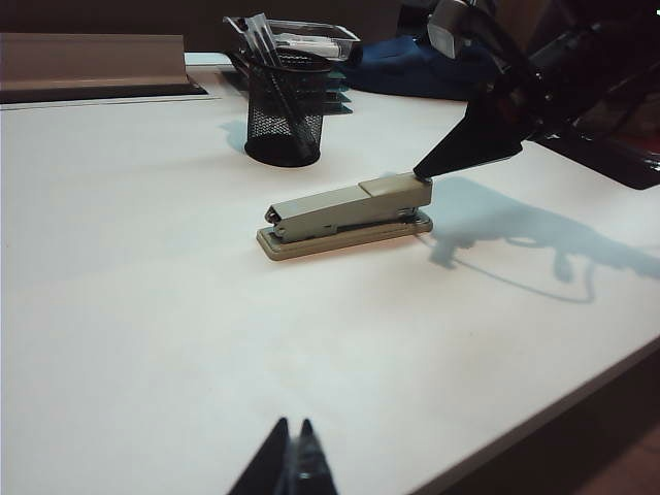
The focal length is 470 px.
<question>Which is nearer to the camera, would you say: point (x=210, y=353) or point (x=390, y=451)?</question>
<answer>Point (x=390, y=451).</answer>
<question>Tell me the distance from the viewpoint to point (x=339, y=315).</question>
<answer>12.4 inches.</answer>
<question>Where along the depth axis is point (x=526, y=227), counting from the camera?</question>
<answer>17.8 inches.</answer>
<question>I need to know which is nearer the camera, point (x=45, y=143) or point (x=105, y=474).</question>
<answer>Point (x=105, y=474).</answer>
